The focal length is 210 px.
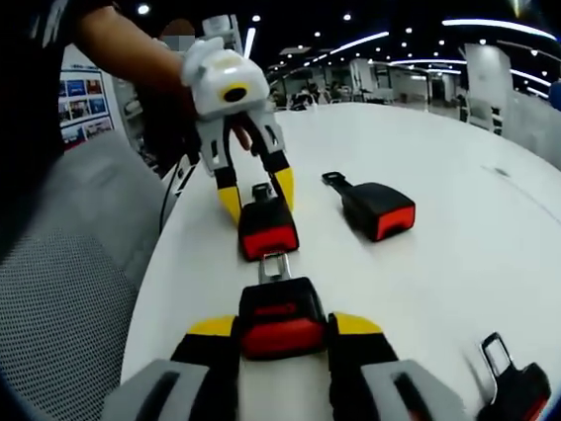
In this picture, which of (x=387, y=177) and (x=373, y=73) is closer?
(x=387, y=177)

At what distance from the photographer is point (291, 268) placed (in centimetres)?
16.3

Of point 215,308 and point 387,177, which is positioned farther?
point 387,177

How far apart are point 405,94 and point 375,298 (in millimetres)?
6365

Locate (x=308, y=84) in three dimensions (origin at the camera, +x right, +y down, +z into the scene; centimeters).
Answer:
(81.5, -370.6, 528.6)

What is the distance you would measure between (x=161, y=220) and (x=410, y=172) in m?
0.387

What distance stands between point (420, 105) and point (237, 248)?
617.3 centimetres

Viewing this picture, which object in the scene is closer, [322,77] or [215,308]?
[215,308]

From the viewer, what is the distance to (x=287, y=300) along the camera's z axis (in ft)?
0.359

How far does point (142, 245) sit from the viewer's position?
0.234 m

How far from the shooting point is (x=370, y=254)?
6.19 inches

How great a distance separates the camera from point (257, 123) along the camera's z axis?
0.216 metres

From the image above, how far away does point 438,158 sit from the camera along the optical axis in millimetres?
308

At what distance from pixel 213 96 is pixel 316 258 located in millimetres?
160

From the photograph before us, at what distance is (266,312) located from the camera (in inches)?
4.08

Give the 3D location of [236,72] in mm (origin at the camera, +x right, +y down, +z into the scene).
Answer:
(-35, -115, 143)

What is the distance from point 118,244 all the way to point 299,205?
0.229 metres

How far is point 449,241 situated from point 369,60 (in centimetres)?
657.0

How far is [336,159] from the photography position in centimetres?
35.9

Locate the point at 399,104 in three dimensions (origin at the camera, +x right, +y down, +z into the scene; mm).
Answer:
(3182, -2919, 4440)

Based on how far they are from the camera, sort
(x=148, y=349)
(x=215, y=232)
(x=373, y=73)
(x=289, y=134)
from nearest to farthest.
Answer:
(x=148, y=349) < (x=215, y=232) < (x=289, y=134) < (x=373, y=73)

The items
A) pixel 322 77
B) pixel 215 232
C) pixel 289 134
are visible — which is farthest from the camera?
pixel 322 77

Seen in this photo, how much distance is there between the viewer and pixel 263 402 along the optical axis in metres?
0.076
